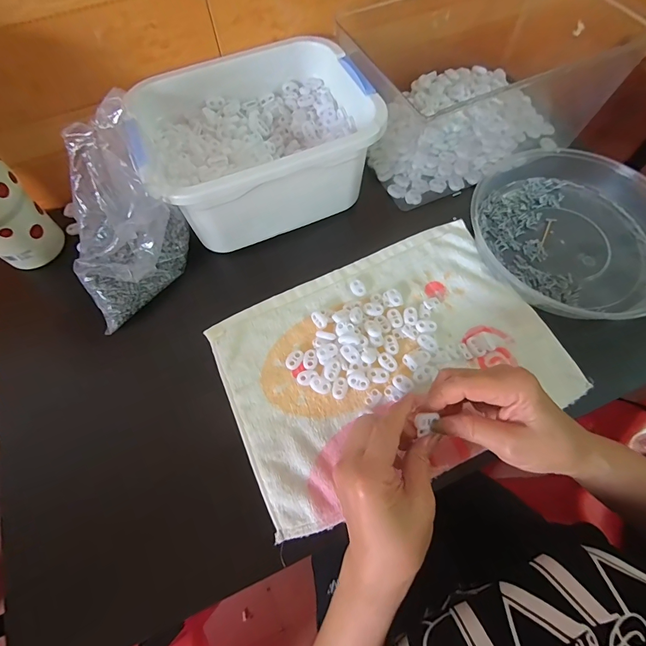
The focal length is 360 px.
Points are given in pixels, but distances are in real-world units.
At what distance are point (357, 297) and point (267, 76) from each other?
0.296 metres

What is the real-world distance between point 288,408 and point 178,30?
0.413m

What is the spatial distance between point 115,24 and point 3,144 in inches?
7.33

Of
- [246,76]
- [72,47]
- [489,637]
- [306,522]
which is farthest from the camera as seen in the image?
[246,76]

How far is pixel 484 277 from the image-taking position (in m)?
0.416

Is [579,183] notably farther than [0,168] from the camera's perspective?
Yes

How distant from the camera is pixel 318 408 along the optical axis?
35.8 centimetres

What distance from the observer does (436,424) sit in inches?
11.76

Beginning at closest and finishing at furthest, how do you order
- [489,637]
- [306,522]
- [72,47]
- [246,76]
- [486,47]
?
[489,637] < [306,522] < [72,47] < [246,76] < [486,47]

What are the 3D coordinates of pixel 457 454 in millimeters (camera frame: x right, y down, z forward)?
(127, 124, 341)

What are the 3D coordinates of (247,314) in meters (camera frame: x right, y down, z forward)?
(-0.084, -0.009, 0.402)

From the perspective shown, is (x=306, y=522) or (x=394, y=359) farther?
(x=394, y=359)

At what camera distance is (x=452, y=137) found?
0.493m

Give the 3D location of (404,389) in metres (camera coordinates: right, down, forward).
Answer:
(0.081, 0.066, 0.359)

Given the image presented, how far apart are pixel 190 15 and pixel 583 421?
886 mm

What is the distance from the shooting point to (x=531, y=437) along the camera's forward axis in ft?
0.866

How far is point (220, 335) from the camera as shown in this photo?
0.393m

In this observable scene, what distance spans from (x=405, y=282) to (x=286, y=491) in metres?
0.253

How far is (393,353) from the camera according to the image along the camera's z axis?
37.5 centimetres

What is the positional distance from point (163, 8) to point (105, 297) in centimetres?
29.9

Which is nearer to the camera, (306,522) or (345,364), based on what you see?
(306,522)

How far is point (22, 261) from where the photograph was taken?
1.414ft

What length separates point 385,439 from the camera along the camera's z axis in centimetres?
26.6
